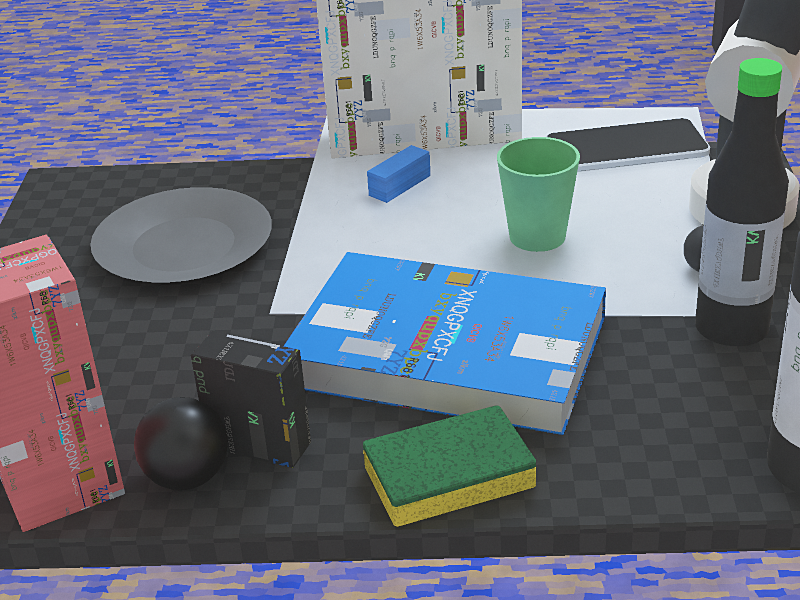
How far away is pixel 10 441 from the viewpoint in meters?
0.878

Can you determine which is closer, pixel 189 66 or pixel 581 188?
pixel 581 188

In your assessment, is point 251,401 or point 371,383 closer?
point 251,401

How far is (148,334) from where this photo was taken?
3.649ft

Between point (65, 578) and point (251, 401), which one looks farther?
point (65, 578)

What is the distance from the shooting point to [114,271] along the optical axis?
1167mm

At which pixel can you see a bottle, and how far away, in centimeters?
(744, 216), 98.6 centimeters

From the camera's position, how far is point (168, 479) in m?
0.916

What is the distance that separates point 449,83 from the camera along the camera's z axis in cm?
131.8

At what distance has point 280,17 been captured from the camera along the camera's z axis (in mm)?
3704

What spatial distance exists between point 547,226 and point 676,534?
0.357 m

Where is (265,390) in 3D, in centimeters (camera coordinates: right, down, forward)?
(-9.6, 6.4, 92.6)

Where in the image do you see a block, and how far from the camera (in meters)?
[398, 173], 1.270 meters

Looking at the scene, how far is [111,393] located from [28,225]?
0.302 meters

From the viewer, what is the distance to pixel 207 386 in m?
0.948

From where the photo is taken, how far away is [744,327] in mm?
1043

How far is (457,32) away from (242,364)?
0.508 meters

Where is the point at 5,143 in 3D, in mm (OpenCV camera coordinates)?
(-952, -378, 3143)

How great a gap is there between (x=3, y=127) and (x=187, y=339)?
7.561 ft
